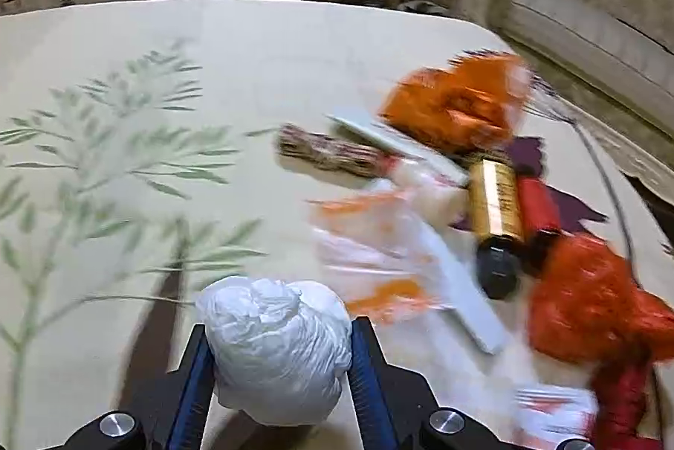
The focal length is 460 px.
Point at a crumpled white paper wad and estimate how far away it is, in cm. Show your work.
Position in the image: (275, 350)
Edge pixels: (212, 349), (350, 355)
Size in pixels = √((350 − 212)² + (355 − 349)²) = 138 px
Physical size ≈ 3.3 cm
Distance from the camera = focal length × physical size ÷ size in pixels = 460 × 3.3 ÷ 138 = 11.0 cm
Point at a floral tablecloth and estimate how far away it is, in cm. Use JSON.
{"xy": [15, 172], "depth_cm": 22.0}
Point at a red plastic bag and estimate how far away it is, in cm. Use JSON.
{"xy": [598, 313], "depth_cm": 13.6}
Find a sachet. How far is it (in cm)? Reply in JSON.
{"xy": [550, 417], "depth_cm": 13.2}
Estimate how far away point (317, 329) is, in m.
0.106
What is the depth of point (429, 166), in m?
0.208
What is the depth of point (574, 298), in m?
0.141
